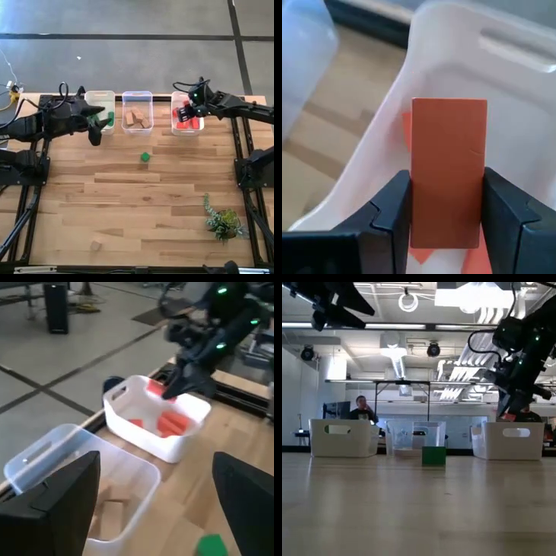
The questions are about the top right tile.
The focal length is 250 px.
Q1. How broad is the red block at pixel (448,171)? [centimeters]
A1. 2.7 centimetres

Q2. How long is the red block at pixel (448,171)? [centimeters]
A2. 5.5 centimetres

Q3. camera to the red block at pixel (448,171) distance pls
[centimeters]
A3. 9.0 centimetres

